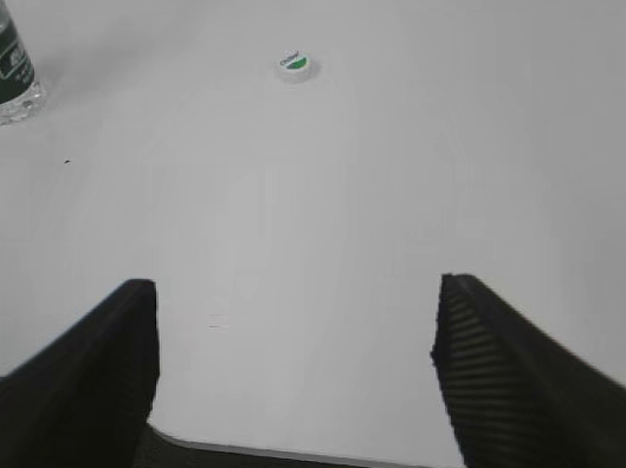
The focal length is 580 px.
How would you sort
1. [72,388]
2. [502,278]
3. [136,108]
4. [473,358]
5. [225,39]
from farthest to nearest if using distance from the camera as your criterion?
[225,39]
[136,108]
[502,278]
[473,358]
[72,388]

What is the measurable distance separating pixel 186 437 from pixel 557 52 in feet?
1.48

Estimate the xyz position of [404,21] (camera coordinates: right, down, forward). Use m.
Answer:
(0.087, -0.202, 0.544)

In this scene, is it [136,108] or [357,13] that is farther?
[357,13]

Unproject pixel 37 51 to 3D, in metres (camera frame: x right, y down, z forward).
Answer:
(-0.241, -0.160, 0.501)

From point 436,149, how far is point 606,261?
14.5 cm

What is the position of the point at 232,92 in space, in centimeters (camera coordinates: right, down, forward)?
(-6.8, -12.0, 48.4)

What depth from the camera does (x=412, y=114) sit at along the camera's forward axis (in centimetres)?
47.8

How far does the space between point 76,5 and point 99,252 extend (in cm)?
28.1

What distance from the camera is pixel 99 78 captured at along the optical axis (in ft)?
1.59

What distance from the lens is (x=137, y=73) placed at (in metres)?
0.49

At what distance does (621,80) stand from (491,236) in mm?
219

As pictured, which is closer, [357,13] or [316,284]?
[316,284]

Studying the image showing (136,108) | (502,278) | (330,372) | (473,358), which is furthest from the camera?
(136,108)

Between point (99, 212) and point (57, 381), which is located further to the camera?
point (99, 212)

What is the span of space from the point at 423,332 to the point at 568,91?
269 millimetres

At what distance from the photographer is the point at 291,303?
0.38 metres

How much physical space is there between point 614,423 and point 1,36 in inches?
17.57

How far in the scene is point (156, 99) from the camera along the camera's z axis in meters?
0.47

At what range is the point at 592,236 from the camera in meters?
0.42

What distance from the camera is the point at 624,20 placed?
1.822 ft

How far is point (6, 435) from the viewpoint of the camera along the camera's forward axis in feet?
0.23

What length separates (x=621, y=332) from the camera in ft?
1.25
